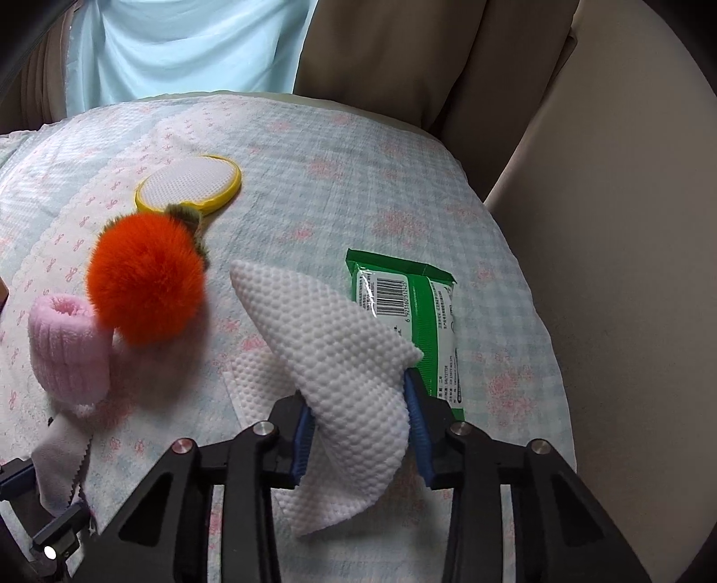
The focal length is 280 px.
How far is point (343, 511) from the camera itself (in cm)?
9.3

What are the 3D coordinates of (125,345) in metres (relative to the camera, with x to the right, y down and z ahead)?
(-0.142, 0.023, 0.120)

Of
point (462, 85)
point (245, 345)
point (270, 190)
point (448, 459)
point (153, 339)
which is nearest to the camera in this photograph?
point (448, 459)

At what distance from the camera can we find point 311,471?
0.101 m

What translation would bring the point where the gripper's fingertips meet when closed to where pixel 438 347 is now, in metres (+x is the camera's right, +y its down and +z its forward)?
(0.039, -0.016, 0.007)

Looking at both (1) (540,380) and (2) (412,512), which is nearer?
(2) (412,512)

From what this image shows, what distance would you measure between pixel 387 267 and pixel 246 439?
0.129m

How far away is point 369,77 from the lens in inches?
18.00

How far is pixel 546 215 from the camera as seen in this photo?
1.299ft

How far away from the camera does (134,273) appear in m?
0.091

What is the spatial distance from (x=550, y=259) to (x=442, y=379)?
15.45 inches

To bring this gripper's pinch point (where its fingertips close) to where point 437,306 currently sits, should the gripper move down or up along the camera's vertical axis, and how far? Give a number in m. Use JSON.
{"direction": "up", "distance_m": 0.037}

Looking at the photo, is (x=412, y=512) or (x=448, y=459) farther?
(x=412, y=512)

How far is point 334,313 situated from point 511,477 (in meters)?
0.086

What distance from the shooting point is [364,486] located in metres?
0.094

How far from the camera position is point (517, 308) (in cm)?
20.7

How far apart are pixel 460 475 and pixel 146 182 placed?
312 millimetres

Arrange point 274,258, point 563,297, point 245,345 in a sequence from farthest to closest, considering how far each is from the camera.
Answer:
point 563,297, point 274,258, point 245,345

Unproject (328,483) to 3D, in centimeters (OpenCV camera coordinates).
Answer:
(-1.3, 7.4, 9.8)

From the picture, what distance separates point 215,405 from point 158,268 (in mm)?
73

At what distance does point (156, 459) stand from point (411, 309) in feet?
0.523

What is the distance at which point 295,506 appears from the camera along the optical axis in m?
0.093

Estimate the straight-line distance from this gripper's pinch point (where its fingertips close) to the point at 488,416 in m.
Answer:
0.089

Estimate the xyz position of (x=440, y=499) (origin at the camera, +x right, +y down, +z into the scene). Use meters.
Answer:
(0.043, 0.103, 0.116)

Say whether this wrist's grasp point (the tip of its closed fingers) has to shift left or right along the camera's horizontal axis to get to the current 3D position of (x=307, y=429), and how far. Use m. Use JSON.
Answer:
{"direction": "left", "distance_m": 0.019}

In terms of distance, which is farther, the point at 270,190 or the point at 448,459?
the point at 270,190

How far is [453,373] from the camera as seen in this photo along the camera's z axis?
13.3 centimetres
